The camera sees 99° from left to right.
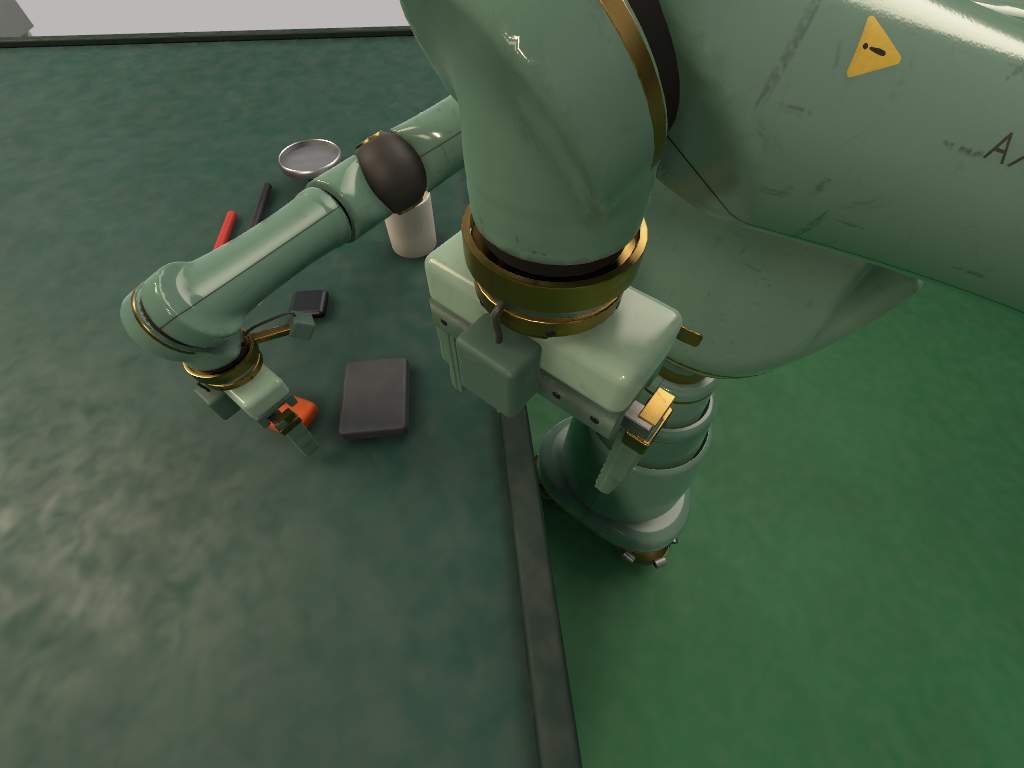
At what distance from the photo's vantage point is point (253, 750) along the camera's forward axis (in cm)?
42.1

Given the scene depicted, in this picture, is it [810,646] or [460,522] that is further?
[810,646]

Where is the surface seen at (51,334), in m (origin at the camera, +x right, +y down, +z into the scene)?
(-0.727, -0.078, 0.698)

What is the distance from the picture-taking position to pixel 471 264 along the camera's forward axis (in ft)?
0.530

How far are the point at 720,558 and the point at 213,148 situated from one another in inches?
69.73

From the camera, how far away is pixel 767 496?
1518 mm

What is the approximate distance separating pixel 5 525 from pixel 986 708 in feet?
6.995

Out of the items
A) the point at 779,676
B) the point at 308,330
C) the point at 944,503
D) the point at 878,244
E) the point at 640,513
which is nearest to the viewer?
the point at 878,244

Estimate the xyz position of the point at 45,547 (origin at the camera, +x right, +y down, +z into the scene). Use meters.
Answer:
(-0.550, 0.193, 0.521)

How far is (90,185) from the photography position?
3.008 feet

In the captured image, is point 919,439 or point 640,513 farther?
point 919,439

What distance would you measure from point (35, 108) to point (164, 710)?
1457 mm

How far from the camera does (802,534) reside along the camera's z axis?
144.8cm

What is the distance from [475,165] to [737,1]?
2.78 inches

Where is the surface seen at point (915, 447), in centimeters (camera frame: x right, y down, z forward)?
(148.8, 23.4, 162.8)

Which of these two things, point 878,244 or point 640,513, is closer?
point 878,244

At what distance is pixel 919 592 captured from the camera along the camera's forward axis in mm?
1356

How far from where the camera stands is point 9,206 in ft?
2.870

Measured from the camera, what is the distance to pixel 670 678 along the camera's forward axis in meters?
1.226

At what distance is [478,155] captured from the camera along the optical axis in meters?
0.125

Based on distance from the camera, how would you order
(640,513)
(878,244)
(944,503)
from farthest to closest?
(944,503) → (640,513) → (878,244)

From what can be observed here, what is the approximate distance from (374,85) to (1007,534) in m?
2.399

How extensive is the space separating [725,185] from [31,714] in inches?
28.48
